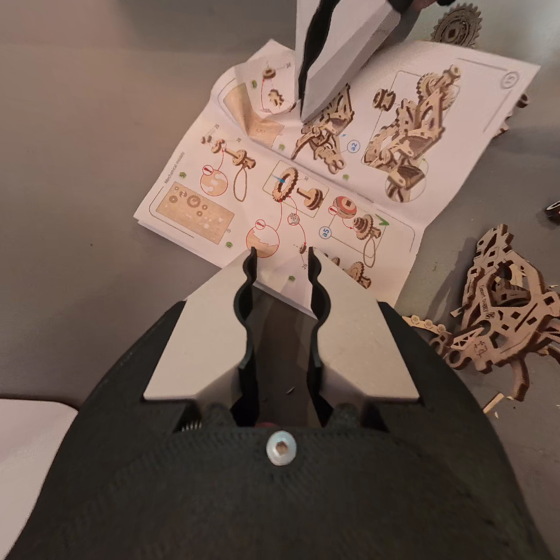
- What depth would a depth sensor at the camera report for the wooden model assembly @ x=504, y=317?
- about 12.6 cm
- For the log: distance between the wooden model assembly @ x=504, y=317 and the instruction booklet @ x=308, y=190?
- about 13.1 cm
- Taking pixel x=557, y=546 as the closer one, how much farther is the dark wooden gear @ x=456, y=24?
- about 5.2 cm
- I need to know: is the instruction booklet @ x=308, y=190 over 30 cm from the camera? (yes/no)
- no
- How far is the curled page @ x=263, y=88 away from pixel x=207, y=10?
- about 9.3 cm
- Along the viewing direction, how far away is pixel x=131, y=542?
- about 3.9 cm
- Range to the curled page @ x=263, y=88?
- about 17.7 cm
